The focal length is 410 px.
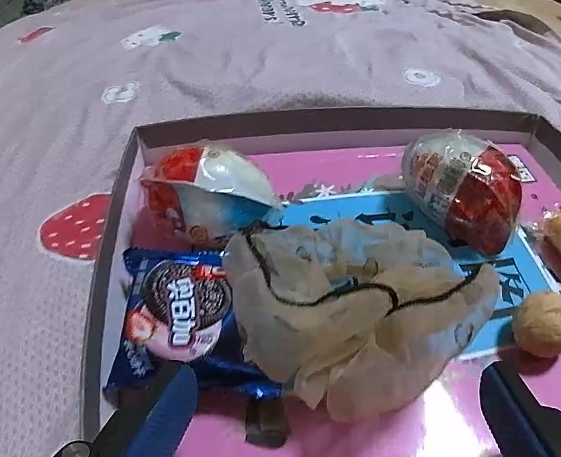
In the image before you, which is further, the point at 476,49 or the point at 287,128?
the point at 476,49

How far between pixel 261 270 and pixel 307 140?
0.493ft

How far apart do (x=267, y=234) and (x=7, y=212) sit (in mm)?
192

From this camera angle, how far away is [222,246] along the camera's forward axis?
0.653 feet

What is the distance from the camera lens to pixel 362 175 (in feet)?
0.853

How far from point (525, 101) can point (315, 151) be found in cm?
22.7

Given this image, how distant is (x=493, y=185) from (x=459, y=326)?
98 millimetres

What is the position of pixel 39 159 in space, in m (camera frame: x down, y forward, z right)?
(-0.054, 0.276, -0.185)

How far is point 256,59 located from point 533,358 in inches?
13.39

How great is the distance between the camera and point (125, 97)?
0.330m

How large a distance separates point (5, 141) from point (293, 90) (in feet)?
0.827

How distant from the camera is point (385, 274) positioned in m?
0.144

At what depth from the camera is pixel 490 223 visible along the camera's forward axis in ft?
0.645

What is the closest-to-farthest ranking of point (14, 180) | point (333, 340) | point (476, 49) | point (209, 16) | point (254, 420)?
1. point (333, 340)
2. point (254, 420)
3. point (14, 180)
4. point (476, 49)
5. point (209, 16)

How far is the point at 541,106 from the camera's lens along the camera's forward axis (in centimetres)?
32.5

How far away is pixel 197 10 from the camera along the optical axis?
51.2 centimetres

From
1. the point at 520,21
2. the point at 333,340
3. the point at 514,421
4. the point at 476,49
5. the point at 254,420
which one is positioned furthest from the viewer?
the point at 520,21

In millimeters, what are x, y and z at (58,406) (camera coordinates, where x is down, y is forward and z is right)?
(75, 152, -101)

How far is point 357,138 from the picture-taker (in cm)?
27.9

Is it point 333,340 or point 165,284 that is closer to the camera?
point 333,340

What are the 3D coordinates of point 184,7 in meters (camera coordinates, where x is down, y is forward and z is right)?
(-0.318, 0.530, -0.148)

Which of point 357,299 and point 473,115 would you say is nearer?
point 357,299

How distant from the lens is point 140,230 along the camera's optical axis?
0.738 ft
